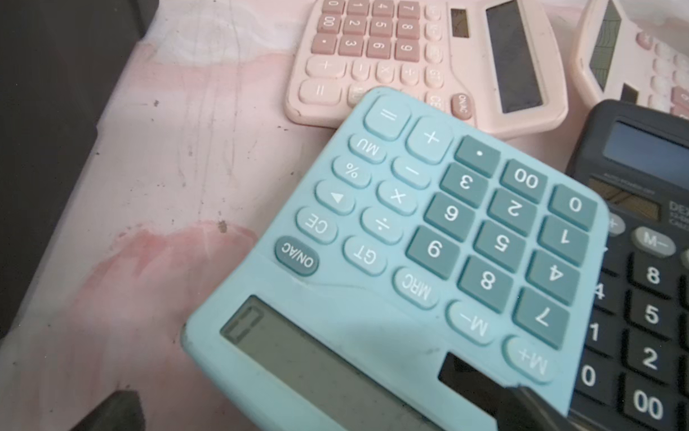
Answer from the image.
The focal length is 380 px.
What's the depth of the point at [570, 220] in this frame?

About 6.5 in

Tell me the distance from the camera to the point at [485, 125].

About 7.8 in

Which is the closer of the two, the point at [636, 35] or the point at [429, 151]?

The point at [429, 151]

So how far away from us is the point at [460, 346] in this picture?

About 5.3 in

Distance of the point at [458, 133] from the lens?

About 7.1 in

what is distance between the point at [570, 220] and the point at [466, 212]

About 1.8 in

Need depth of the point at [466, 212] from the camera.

About 6.2 in

